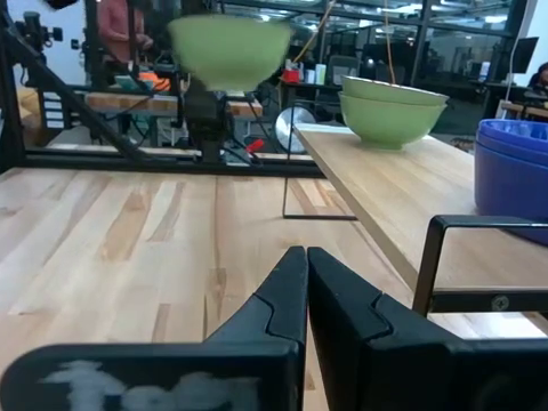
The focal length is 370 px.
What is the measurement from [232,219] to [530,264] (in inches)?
16.45

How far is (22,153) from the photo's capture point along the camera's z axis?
2.265 ft

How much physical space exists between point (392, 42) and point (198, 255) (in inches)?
142.41

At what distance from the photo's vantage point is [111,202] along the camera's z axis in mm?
581

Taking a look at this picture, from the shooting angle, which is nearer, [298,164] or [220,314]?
[220,314]

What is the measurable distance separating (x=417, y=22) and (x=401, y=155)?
3609 millimetres

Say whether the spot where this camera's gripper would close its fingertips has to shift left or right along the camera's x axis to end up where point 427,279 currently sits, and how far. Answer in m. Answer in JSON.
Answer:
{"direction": "right", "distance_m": 0.056}

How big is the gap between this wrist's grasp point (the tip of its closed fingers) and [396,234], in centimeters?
11.6

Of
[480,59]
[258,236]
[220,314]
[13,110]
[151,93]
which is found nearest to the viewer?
[220,314]

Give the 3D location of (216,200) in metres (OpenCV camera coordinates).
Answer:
(-0.097, -0.009, 0.625)

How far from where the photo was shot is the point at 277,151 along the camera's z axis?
0.860 m

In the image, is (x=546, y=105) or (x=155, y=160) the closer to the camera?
(x=155, y=160)

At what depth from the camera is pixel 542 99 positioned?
2.904 meters

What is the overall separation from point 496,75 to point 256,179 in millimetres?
3724

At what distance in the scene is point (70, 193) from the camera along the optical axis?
0.601 meters

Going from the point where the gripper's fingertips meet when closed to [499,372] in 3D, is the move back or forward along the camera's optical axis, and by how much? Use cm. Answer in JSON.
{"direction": "back", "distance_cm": 7.5}

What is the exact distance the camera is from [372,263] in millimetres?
478

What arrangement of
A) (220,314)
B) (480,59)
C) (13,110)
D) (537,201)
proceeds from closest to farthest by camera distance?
(537,201) → (220,314) → (13,110) → (480,59)

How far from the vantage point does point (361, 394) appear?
64mm

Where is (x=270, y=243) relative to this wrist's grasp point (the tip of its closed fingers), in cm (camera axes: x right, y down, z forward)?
(-1.7, 3.3, 39.2)

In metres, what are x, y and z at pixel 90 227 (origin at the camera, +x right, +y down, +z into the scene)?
(-0.246, 0.030, 0.500)

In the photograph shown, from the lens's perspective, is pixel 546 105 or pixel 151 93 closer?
pixel 151 93

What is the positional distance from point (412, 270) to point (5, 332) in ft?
1.099

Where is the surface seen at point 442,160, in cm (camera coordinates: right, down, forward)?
(18.5, -4.9, 40.3)

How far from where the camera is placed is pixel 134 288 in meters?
0.386

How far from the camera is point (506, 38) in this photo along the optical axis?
3454 millimetres

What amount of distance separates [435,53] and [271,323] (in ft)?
14.048
